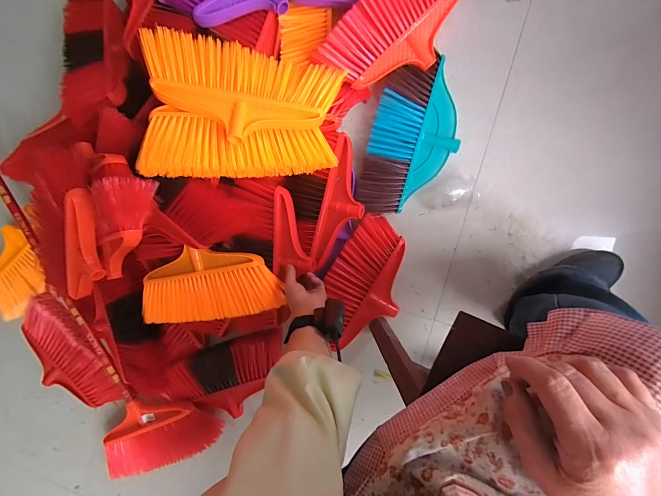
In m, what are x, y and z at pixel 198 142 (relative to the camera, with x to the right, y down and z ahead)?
(-0.248, -0.198, 0.583)

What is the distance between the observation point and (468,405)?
30.4 centimetres

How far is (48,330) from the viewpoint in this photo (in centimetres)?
85.9

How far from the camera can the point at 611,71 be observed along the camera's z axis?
2.265 feet

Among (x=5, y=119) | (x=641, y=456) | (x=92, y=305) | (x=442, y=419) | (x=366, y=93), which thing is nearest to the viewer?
(x=641, y=456)

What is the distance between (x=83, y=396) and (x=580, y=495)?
3.589 ft

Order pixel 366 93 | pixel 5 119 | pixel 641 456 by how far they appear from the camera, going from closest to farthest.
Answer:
pixel 641 456
pixel 366 93
pixel 5 119

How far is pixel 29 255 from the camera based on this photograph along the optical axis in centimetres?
87.1

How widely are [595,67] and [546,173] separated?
25.9 centimetres

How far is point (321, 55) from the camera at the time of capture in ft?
1.946

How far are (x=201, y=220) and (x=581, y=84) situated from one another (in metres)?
0.886

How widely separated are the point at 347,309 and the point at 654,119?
0.802m

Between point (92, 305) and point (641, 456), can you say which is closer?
point (641, 456)

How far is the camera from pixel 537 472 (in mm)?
224

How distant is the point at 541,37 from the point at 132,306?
1.142 metres

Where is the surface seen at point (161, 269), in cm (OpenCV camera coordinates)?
(-40.3, 5.2, 74.5)

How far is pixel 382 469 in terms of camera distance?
30.5 centimetres

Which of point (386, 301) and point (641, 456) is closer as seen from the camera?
point (641, 456)

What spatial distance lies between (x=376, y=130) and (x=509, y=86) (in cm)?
31.3

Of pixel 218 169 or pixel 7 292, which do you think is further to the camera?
pixel 7 292

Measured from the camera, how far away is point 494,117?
0.705 meters

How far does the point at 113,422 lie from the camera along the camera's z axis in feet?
3.188

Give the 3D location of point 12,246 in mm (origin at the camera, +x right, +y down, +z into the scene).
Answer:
(-886, -4, 867)
